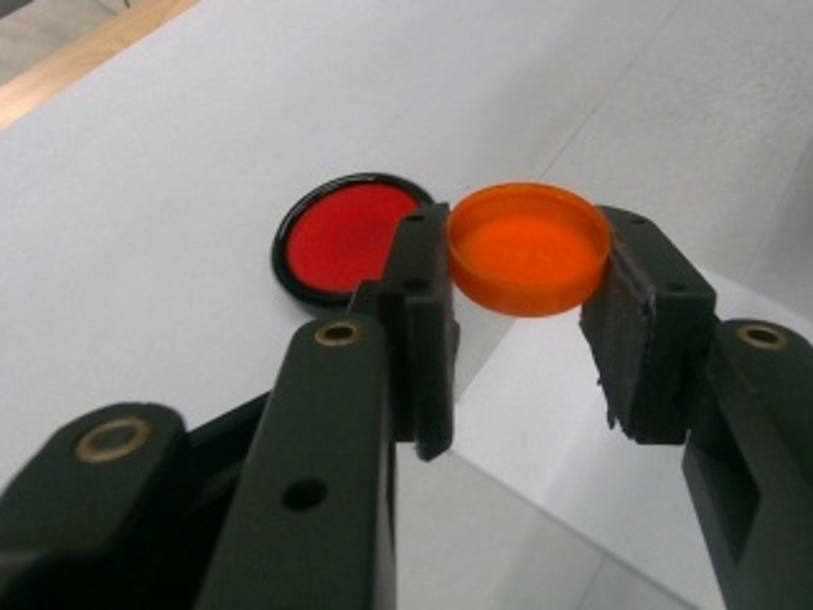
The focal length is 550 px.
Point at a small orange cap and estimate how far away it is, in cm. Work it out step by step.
Position in the image: (529, 247)
Opposite edges: (450, 250), (611, 250)
Apparent size = 611 − 450 = 161 px
Real size ≈ 2.4 cm
Depth = focal length × real size ÷ apparent size = 550 × 2.4 ÷ 161 = 8.2 cm
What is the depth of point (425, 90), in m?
0.29
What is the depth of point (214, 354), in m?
0.21
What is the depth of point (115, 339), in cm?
21.9
